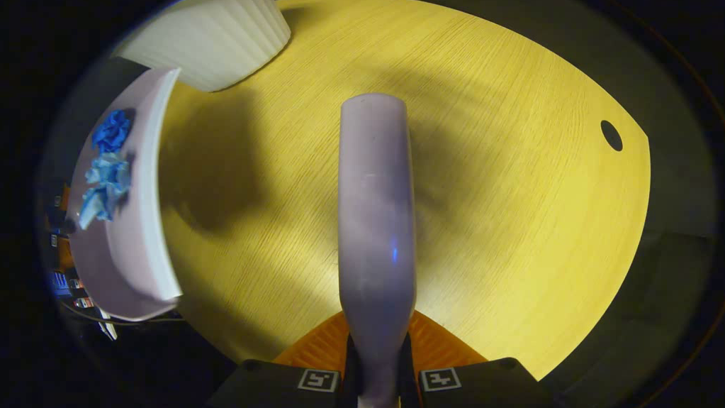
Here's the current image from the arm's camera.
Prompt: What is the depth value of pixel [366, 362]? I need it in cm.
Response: Approx. 8.0 centimetres

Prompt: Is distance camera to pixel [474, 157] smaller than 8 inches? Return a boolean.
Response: True

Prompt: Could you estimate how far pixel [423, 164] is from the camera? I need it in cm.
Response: Approx. 15.5 centimetres

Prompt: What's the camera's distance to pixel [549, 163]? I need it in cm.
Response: Approx. 14.1 centimetres

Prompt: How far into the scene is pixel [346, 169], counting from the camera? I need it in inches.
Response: Approx. 3.8 inches

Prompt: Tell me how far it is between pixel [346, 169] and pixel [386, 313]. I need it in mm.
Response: Approx. 70 millimetres

